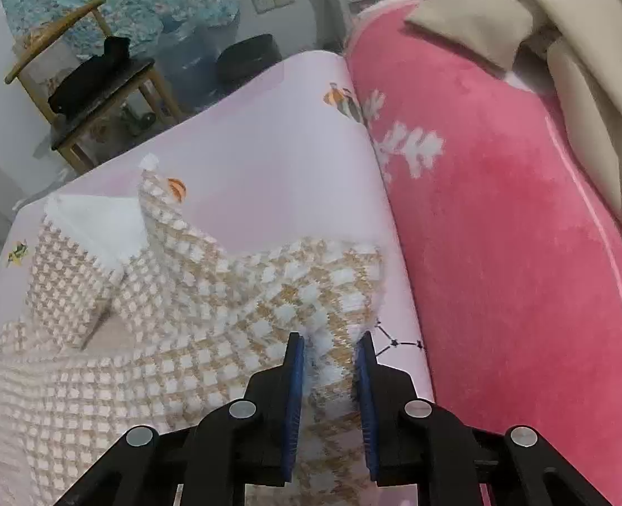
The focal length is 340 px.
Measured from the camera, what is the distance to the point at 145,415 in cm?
15.4

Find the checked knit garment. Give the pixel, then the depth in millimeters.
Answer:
[190, 339], 163 millimeters

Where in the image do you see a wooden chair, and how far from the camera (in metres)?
(107,103), 0.813 metres

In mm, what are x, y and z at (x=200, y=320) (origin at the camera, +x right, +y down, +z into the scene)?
(-58, 35, 172)

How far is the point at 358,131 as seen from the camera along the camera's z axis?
9.34 inches

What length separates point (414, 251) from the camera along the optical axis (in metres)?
0.171

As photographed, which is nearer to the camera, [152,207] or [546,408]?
[546,408]

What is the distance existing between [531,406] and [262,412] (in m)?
0.103

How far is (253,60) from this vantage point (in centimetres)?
108.5

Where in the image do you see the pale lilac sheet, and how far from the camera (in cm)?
[269, 161], 25.5 cm

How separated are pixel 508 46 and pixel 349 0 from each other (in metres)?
1.198

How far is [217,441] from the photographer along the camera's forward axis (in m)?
0.065

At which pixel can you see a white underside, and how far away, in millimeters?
[93, 222], 253 millimeters

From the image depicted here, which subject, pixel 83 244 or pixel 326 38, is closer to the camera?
pixel 83 244

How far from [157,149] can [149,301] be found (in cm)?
22.6

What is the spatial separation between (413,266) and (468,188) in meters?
0.050

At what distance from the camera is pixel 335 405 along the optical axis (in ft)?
0.346

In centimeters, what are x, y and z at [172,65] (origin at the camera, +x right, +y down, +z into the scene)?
(-57.6, -76.0, 117.3)

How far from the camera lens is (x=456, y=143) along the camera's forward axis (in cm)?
17.6

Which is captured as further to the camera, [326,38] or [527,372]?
[326,38]

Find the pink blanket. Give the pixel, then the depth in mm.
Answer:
(521,240), 136 mm

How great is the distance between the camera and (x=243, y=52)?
1143 millimetres
